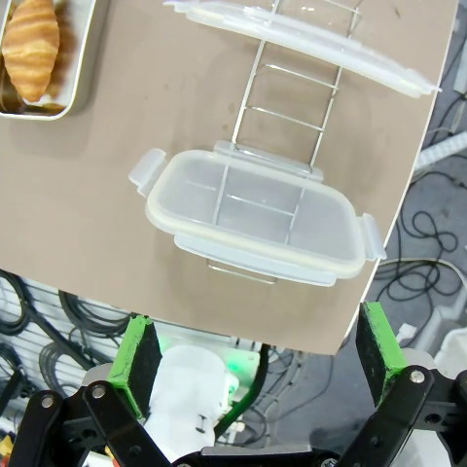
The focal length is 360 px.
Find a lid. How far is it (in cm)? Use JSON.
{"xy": [251, 216], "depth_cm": 28.4}
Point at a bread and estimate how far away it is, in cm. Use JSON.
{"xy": [30, 43], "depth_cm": 28.2}
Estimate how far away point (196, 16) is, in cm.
20.5
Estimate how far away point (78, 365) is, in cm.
65.7
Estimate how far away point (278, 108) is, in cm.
37.0
